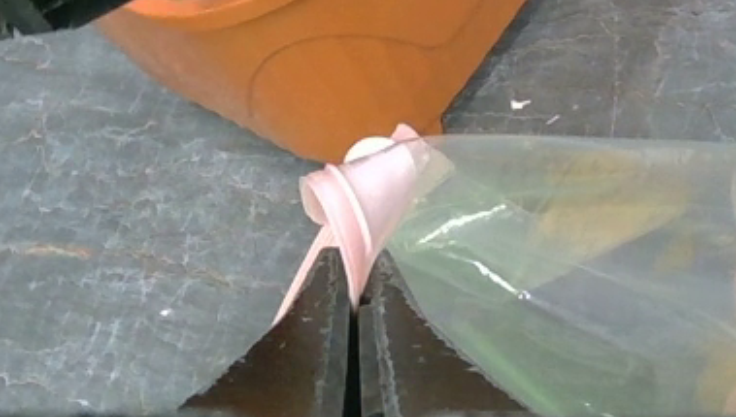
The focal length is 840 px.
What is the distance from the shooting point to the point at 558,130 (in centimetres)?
43.5

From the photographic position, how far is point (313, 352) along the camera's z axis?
96 millimetres

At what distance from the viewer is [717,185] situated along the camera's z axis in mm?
390

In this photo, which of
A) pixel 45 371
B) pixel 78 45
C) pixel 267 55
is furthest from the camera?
pixel 78 45

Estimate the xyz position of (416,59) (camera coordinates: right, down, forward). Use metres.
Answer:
(0.023, -0.071, 0.396)

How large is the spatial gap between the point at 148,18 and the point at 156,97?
23.6 cm

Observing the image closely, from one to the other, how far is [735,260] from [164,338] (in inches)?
11.60

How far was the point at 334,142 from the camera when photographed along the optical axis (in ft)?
1.397

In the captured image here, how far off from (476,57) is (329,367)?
1.194 ft

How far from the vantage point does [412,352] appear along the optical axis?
0.096 m

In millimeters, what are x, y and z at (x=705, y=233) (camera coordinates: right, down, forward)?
(153, 11, 381)

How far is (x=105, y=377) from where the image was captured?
0.469 m

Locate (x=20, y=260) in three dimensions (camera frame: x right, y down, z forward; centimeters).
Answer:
(-22.4, 3.4, 54.2)

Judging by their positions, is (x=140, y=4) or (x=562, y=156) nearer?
(x=140, y=4)

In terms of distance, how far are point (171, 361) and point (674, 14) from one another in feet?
1.075

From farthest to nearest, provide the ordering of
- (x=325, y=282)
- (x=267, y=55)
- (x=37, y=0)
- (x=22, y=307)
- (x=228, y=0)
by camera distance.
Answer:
1. (x=22, y=307)
2. (x=267, y=55)
3. (x=228, y=0)
4. (x=37, y=0)
5. (x=325, y=282)

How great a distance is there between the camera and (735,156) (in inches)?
15.41

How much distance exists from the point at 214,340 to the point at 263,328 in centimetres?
2.9

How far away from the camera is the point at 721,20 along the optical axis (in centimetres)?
43.0

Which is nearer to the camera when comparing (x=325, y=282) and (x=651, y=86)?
(x=325, y=282)

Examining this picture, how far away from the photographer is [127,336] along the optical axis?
0.477m

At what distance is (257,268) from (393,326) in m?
0.366

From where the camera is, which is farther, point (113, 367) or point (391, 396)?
point (113, 367)
